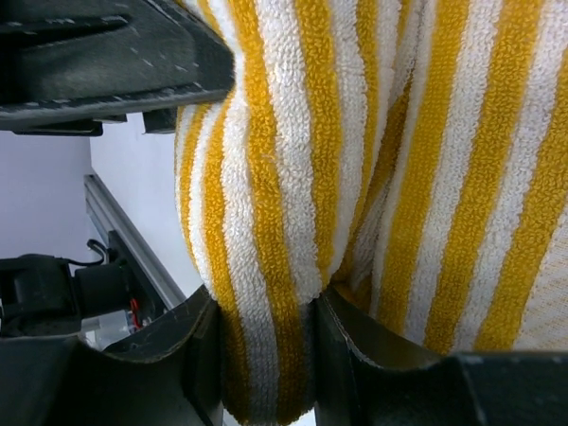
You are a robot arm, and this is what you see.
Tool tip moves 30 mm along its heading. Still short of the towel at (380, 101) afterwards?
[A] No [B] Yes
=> [A] No
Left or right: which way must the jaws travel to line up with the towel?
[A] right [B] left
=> [A] right
